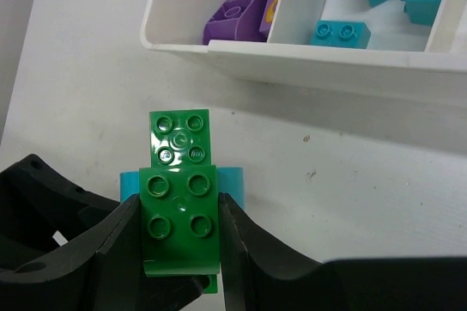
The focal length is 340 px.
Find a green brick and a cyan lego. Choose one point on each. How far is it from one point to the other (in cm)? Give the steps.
Green brick: pixel (179, 132), depth ≈ 16.5 cm
Cyan lego: pixel (351, 34), depth ≈ 20.9 cm
Gap in the image plane ≈ 12.3 cm
Depth gap = 20.9 − 16.5 = 4.4 cm
Distance = √(gap in the image plane² + depth gap²) = √(12.3² + 4.4²) = 13.1 cm
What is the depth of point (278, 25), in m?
0.203
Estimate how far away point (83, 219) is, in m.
0.208
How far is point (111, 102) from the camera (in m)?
0.404
